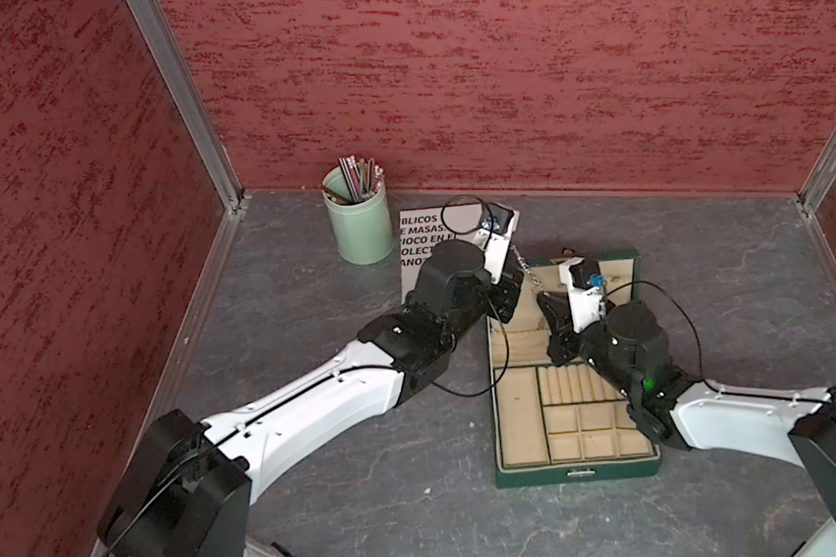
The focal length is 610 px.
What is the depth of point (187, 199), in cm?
110.8
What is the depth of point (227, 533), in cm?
43.6
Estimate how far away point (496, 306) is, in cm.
75.0
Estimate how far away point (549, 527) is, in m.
0.835
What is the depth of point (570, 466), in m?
0.828
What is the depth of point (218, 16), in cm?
97.4
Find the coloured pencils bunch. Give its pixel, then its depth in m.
(360, 178), 1.063 m
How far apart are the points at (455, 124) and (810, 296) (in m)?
0.715
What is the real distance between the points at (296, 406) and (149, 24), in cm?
76.5
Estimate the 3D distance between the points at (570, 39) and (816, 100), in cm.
47.2
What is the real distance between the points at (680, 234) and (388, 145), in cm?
59.5
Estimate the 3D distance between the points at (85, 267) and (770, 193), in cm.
121.9
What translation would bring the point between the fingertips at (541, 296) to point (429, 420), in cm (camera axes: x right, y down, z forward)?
-16.9, 19.3, 4.4
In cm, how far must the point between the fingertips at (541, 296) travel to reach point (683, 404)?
28.4
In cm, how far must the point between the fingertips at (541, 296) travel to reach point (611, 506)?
30.9
